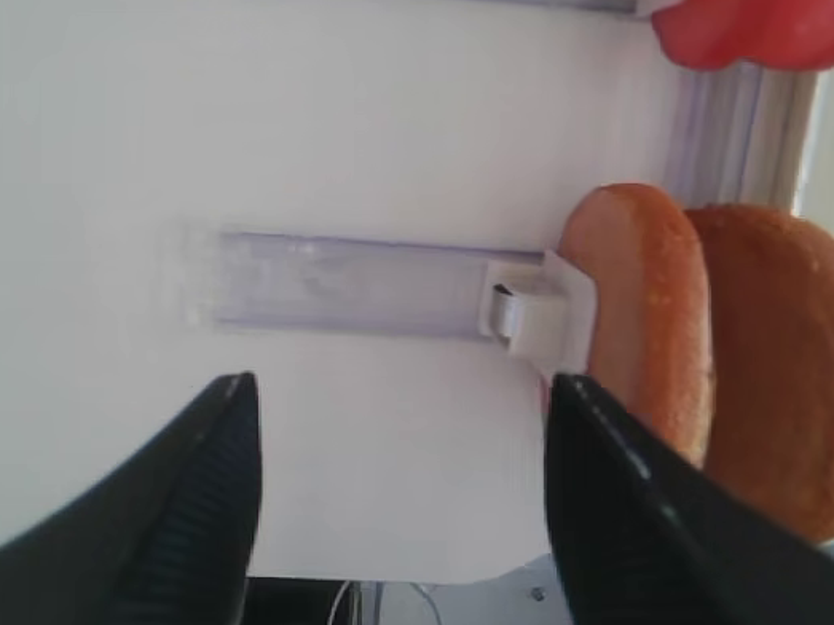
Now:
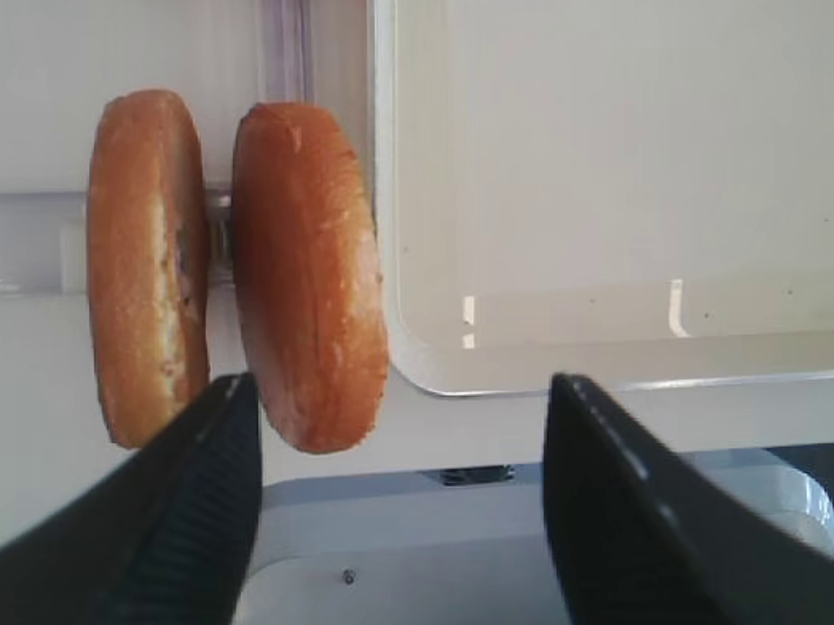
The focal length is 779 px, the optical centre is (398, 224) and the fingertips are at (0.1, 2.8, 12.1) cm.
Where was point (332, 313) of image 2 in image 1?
out of view
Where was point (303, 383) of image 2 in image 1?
[788, 490]
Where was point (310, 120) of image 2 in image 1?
[813, 238]
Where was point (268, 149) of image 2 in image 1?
[758, 258]
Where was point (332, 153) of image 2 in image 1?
out of view
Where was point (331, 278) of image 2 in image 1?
out of view
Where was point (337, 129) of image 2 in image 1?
out of view
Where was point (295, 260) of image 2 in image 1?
[805, 377]
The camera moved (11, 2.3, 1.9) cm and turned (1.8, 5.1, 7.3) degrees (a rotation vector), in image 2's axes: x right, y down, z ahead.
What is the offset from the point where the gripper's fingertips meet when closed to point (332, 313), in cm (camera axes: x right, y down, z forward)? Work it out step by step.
In image 1: out of view, so can't triangulate
Estimated depth ≈ 17.3 cm
Right of the camera = (x - centre x) · depth / focal length = (332 - 398) · 17.3 / 779 = -1.5 cm
Down from the camera = (y - centre y) · depth / focal length = (313 - 224) · 17.3 / 779 = 2.0 cm
Offset = (right, down, depth) - fingertips = (-1.5, 2.0, 17.3) - (0.1, 2.8, 12.1) = (-1.6, -0.8, 5.2) cm
If I closed now, would that point be between the fingertips? no
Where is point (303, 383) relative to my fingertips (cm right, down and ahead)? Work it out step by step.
In image 1: (788, 490)
Lens distortion: small
Corrected for the turn = (788, 490) rotated by (-1.8, -5.1, -7.3) degrees = (739, 460)
Shift in x = 739 - 303 = 436 px
Pixels from centre = 739 - 398 = 341 px
Depth = (focal length · move right - pixels from centre · move ahead) / shift = (779 · 11 - 341 · 1.9) / 436 = (8569 - 647.9) / 436 = 7921.1 / 436 = 18.2 cm
Right of the camera = (x - centre x) · depth / focal length = (303 - 398) · 18.2 / 779 = -2.2 cm
Down from the camera = (y - centre y) · depth / focal length = (383 - 224) · 18.2 / 779 = 3.7 cm
Offset = (right, down, depth) - fingertips = (-2.2, 3.7, 18.2) - (0.1, 2.8, 12.1) = (-2.3, 0.9, 6.1) cm
If I closed now, would that point be between the fingertips? no
